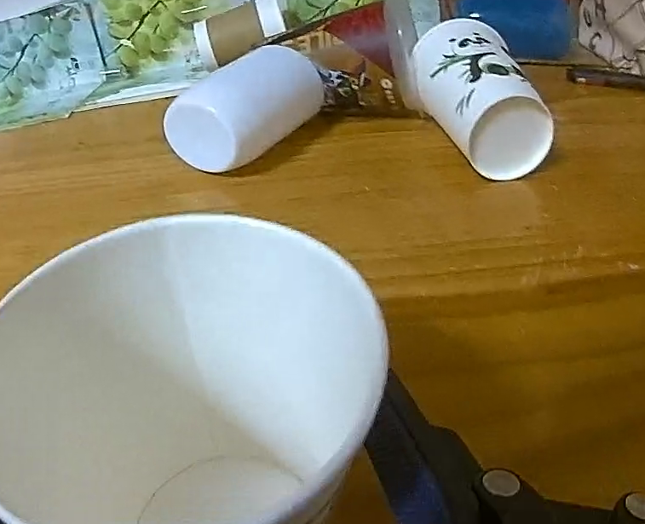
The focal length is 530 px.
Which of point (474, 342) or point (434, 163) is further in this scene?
point (434, 163)

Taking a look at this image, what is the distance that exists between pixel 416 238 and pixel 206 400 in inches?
5.61

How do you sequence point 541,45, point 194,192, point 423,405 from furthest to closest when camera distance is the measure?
point 541,45 → point 194,192 → point 423,405

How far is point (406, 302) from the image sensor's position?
204 millimetres

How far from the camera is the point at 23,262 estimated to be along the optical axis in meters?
0.24

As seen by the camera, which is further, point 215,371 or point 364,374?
point 215,371

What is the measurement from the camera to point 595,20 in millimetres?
428

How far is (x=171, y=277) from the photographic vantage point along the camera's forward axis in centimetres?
10.8

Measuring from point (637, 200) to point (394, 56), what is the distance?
0.16 metres

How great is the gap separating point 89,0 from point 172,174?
11.73 inches

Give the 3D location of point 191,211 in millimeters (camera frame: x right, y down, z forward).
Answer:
(-69, -26, 270)

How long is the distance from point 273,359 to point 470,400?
0.09 meters

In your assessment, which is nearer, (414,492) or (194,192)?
(414,492)

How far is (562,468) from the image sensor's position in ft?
0.46

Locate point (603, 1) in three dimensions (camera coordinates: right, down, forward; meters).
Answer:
(0.275, -0.229, 0.394)

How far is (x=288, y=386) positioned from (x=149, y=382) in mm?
32

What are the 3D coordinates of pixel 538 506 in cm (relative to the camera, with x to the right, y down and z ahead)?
(3.7, 3.9, 7.4)

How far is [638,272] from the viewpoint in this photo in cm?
20.4

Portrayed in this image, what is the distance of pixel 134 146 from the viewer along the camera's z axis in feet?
1.15

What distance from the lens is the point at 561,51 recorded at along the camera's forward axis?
1.366ft

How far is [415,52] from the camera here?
29.5 centimetres

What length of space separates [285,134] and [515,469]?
0.746ft

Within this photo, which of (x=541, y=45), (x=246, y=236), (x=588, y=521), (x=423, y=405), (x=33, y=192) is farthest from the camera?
(x=541, y=45)
